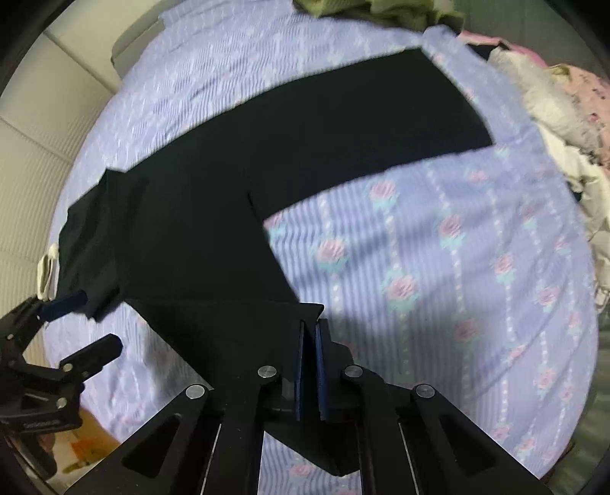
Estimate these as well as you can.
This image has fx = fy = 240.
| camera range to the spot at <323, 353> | 8.8 centimeters |
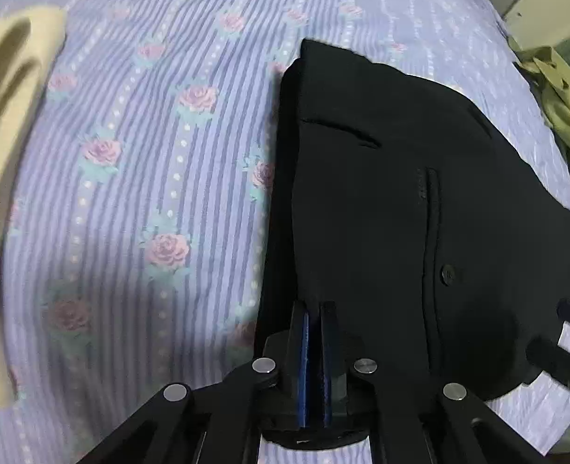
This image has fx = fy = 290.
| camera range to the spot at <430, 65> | 24.9 centimeters |
